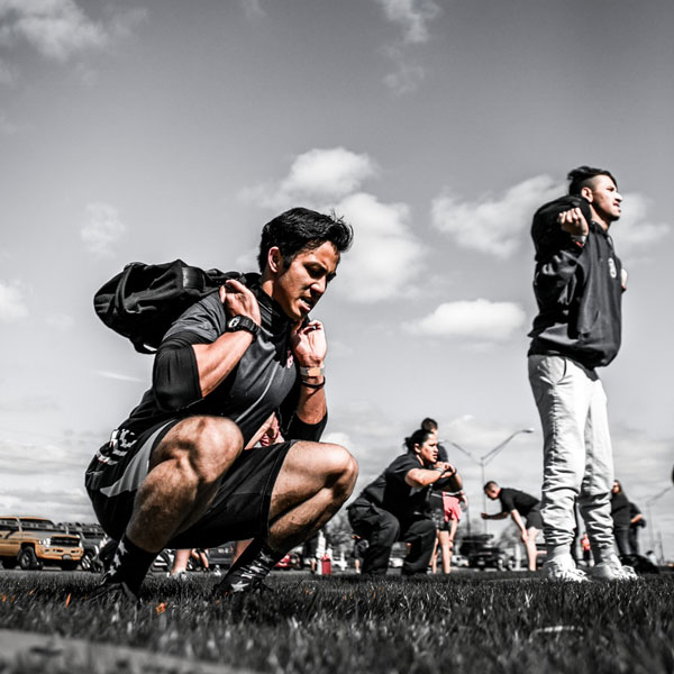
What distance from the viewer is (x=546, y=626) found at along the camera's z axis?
2.26m

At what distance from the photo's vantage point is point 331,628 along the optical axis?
2.13m

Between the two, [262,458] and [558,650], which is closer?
[558,650]

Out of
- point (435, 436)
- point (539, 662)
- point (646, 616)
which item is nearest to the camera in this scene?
point (539, 662)

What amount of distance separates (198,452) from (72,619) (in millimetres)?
964

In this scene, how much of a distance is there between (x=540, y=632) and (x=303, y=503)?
1644 millimetres

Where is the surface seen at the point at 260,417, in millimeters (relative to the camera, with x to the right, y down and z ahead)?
(-385, 402, 3627)

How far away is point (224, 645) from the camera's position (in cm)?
173

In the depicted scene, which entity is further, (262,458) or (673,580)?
(673,580)

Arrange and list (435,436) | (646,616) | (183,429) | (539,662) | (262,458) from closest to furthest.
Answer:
(539,662) < (646,616) < (183,429) < (262,458) < (435,436)

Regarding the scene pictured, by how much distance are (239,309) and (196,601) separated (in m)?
1.29

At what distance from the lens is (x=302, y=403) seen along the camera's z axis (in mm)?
3844

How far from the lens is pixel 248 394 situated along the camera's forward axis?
138 inches

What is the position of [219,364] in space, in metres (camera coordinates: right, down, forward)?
(-0.49, 0.12, 3.04)

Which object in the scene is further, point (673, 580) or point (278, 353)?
point (673, 580)

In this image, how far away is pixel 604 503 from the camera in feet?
18.5

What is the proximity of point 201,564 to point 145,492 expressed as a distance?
18.2 m

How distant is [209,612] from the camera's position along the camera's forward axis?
8.09ft

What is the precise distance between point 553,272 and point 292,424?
8.88ft

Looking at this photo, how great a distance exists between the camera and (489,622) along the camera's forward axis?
2334mm

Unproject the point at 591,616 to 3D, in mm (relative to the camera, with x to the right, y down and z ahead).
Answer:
(853, 936, 2432)

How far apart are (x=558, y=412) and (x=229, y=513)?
9.65ft

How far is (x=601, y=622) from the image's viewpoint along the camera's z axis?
230cm
